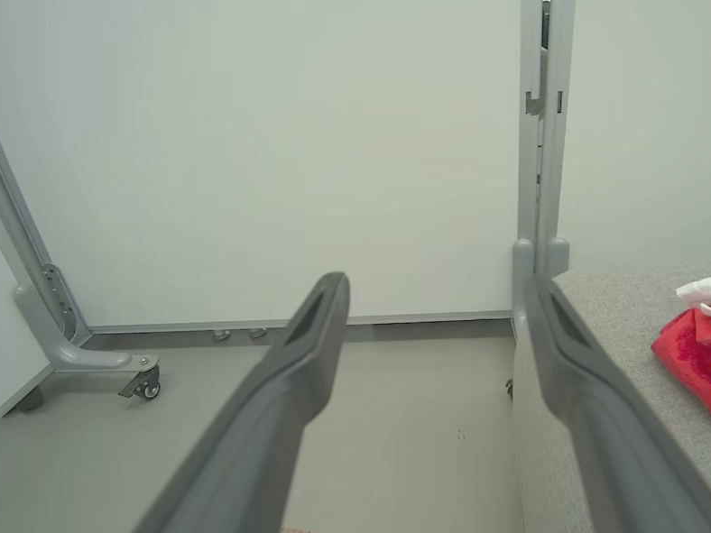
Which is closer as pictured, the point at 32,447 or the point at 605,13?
the point at 605,13

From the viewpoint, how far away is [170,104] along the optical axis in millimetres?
798

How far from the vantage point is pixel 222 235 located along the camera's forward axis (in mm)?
901

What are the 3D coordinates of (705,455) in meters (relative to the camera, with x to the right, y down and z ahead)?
(0.212, 0.117, 0.242)

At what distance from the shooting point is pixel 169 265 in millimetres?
951

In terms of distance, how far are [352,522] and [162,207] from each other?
25.49 inches

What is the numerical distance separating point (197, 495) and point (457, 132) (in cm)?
74.5

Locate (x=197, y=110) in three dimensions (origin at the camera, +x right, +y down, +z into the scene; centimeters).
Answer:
(-27.0, -27.0, 79.4)

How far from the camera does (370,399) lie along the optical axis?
2.699ft

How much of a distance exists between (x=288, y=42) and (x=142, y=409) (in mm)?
729

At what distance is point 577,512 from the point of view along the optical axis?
0.916 feet

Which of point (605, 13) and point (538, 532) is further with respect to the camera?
point (605, 13)

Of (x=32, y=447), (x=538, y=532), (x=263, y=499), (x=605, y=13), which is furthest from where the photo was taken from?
(x=32, y=447)

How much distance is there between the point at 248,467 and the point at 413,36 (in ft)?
2.414

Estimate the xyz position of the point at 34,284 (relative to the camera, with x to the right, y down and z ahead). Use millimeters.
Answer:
(-592, 33, 899)

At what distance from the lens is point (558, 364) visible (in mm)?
81

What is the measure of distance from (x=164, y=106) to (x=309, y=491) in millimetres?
674

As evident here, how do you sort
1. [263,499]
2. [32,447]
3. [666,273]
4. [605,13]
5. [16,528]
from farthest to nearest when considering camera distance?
[32,447]
[16,528]
[605,13]
[666,273]
[263,499]

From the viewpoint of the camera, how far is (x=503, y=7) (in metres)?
0.637

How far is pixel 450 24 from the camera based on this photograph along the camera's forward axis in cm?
66.2

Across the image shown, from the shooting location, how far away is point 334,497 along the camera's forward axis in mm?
664

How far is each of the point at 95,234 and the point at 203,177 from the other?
274 mm

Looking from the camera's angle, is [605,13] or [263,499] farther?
[605,13]
